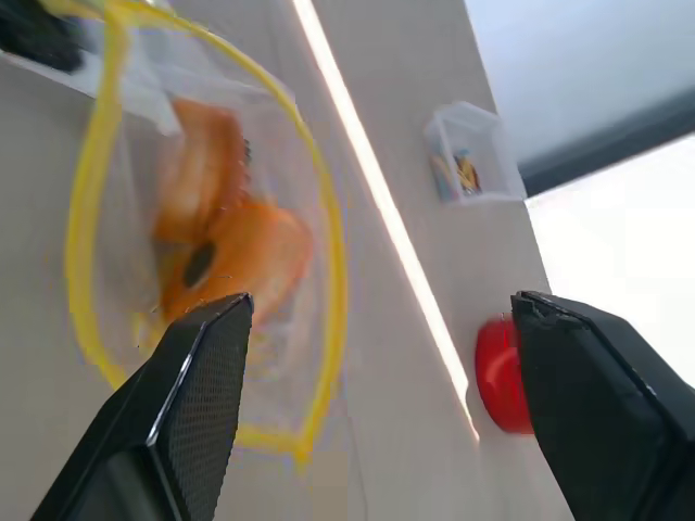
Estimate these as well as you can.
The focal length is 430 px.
Measure how far the surface at x=639, y=138 and the surface at x=356, y=160 are from each other. (in meters) Tell me briefly. Answer: I get 0.660 m.
closer to camera: the surface at x=350, y=126 or the orange snacks at pixel x=217, y=232? Tell me briefly. Answer: The nearer one is the orange snacks at pixel x=217, y=232.
Let me know the depth of the surface at x=187, y=288. (in meters) Tell me briefly. Answer: Roughly 0.213 m from the viewpoint.
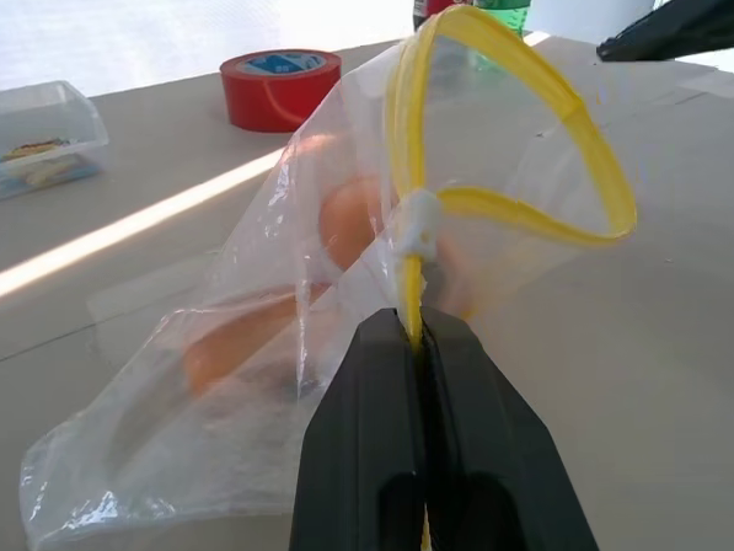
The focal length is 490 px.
Measure how far the surface at x=516, y=426 and the surface at x=78, y=178 are from each other. (in meters) Tell me briefly. Answer: I get 0.411 m.
closer to camera: the surface at x=122, y=41 or the surface at x=610, y=57? Tell me briefly. Answer: The nearer one is the surface at x=610, y=57.
Let me know the depth of the surface at x=9, y=203. (in meters) Tell me briefly. Answer: Roughly 0.353 m from the viewpoint.
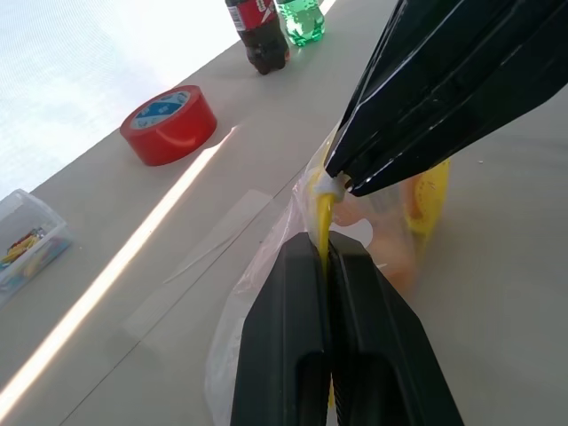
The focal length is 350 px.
Measure how far the surface at x=273, y=51 and the surface at x=454, y=137 are from each other. (in meters) Tell me briefly. Answer: I get 0.489 m.
closer to camera: the surface at x=165, y=220 or the surface at x=273, y=51? Tell me briefly. Answer: The nearer one is the surface at x=165, y=220.
Let me know the depth of the surface at x=363, y=159. (in meters) Tell me briefly. Answer: Roughly 0.082 m from the viewpoint.
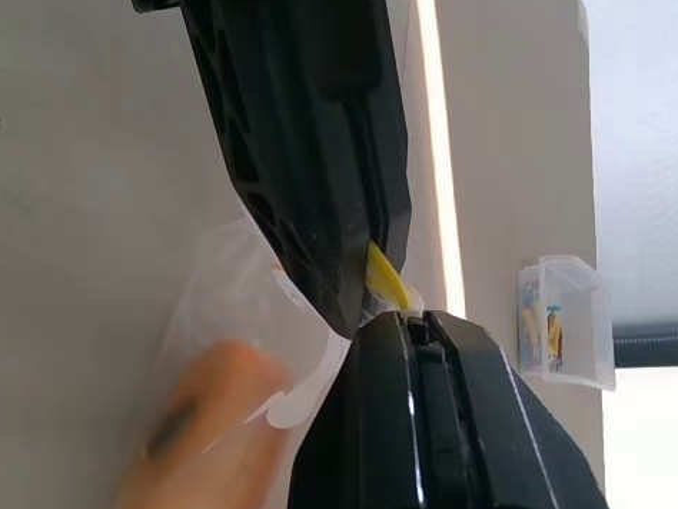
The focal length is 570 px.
Measure how far the surface at x=388, y=256 and the surface at x=32, y=192 are from each other. (in meters) Tell me briefly. Answer: I get 0.136 m.
closer to camera: the surface at x=298, y=57 or the surface at x=176, y=402? Tell me briefly. Answer: The nearer one is the surface at x=298, y=57.
Let me know the depth of the surface at x=335, y=162. (in meters) Tell me briefly. Answer: Roughly 0.101 m from the viewpoint.
